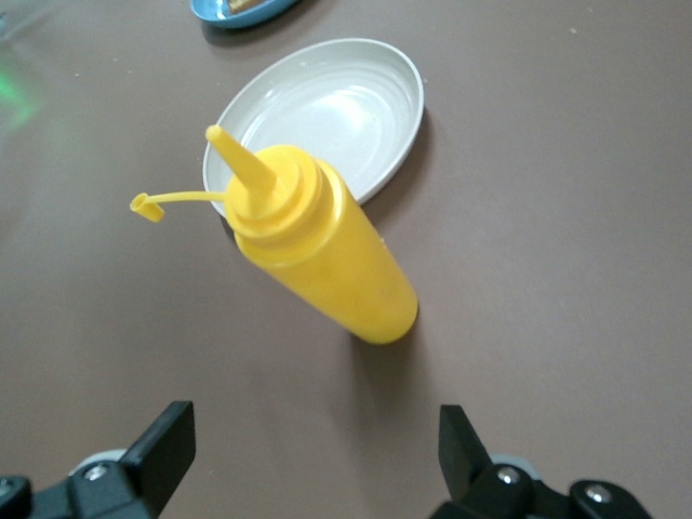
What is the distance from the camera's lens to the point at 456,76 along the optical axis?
342 millimetres

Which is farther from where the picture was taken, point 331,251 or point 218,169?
point 218,169

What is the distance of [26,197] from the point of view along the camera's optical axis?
517 mm

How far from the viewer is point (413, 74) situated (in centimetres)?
32.8

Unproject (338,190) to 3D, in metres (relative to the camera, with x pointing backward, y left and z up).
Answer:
(-0.152, 0.004, 0.026)

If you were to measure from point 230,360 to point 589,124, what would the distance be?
0.298 m

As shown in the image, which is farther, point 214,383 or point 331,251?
point 214,383

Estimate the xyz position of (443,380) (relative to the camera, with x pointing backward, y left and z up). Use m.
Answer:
(-0.241, -0.055, -0.068)

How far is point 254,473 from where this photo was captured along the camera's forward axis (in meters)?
0.259

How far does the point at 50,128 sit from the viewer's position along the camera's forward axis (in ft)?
1.897

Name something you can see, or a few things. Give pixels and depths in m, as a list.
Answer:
- bottle (321, 248): 0.150 m

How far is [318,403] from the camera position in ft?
0.864

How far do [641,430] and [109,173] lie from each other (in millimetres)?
526

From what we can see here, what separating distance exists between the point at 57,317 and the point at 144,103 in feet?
0.904

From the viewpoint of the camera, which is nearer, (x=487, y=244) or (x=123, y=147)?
(x=487, y=244)

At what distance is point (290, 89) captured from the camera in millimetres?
397

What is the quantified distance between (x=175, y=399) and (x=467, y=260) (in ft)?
0.766

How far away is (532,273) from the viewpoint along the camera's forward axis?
0.822 ft
